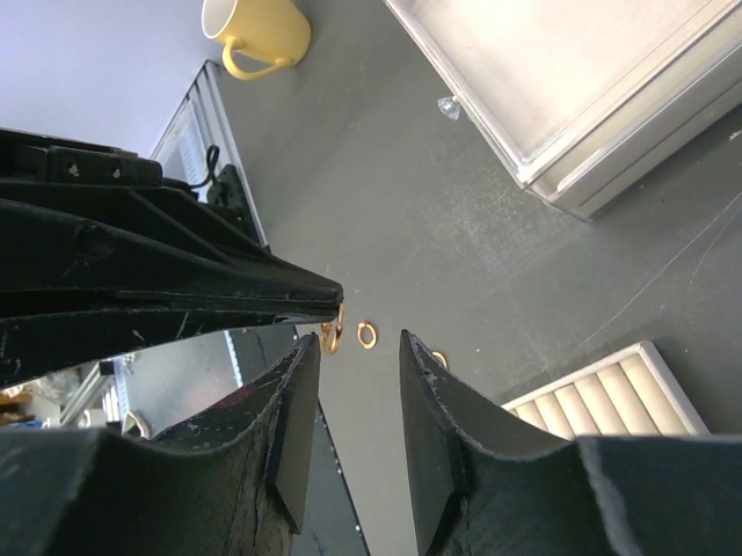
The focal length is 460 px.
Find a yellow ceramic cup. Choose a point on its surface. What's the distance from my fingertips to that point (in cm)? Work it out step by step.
Where the fingertips would meet: at (359, 343), depth: about 14.9 cm
Yellow ceramic cup: at (262, 31), depth: about 49.0 cm
Ahead = object depth - fingertip depth = 49.0 - 14.9 = 34.1 cm
Right of the fingertips: about -11.4 cm
Down from the fingertips: about -29.2 cm
Total distance = sqrt(ahead^2 + right^2 + down^2) = sqrt(34.1^2 + (-11.4)^2 + (-29.2)^2) = 46.3 cm
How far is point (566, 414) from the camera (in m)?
0.294
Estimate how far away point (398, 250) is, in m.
0.420
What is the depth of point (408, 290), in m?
0.408
